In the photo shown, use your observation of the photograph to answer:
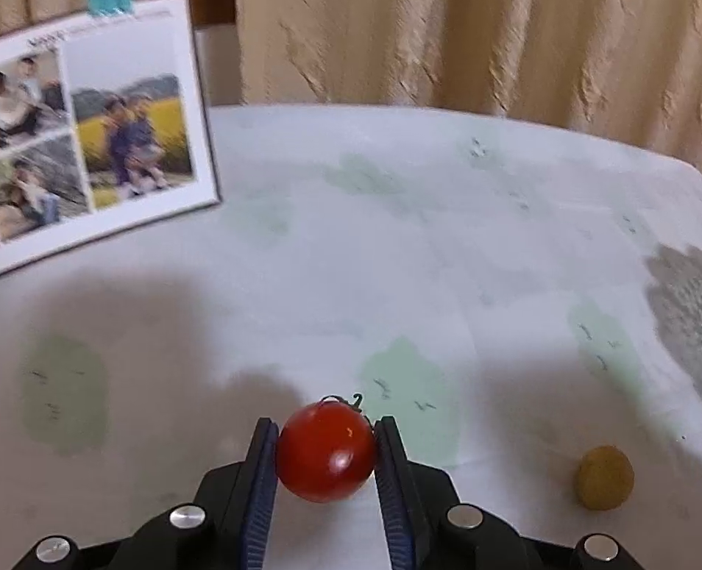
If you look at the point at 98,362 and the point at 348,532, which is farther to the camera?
the point at 98,362

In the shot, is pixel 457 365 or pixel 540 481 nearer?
pixel 540 481

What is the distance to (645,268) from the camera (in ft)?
0.920

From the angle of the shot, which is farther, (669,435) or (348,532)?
(669,435)

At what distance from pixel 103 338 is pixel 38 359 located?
0.120 feet

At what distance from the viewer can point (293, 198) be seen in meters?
0.293

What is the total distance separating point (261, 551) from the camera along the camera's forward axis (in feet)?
0.262

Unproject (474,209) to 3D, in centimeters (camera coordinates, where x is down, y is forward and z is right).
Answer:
(-5.3, 30.3, 8.5)

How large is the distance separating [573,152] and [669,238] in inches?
5.15

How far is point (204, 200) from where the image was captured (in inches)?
10.89

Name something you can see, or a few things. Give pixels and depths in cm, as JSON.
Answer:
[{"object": "red tomato", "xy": [327, 452], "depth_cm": 10.5}, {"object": "small brown fruit", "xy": [605, 478], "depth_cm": 14.5}, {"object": "bench", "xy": [405, 243], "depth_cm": 26.7}]

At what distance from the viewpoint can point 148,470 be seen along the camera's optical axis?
150 millimetres

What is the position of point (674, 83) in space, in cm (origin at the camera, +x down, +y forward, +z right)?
(-36.1, 58.4, 56.6)

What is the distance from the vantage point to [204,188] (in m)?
0.275

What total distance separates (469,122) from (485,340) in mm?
242

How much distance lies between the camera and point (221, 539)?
71mm

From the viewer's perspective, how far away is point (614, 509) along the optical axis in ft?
0.495

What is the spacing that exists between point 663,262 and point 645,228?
1.77 inches
